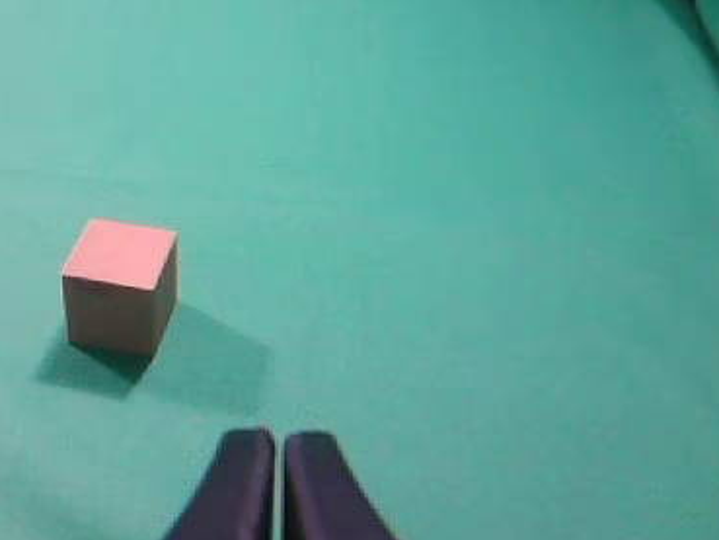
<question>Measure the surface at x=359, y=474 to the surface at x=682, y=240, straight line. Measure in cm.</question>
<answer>17.9 centimetres.</answer>
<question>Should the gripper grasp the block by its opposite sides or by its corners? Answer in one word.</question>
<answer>Sides</answer>
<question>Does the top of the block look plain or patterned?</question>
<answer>The top of the block looks plain, with no pattern.</answer>
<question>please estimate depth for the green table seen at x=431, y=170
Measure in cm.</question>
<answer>41.3 centimetres.</answer>
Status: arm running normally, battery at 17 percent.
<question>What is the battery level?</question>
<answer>The battery is at 17 percent.</answer>
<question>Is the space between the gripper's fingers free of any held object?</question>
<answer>Yes, nothing is held.</answer>
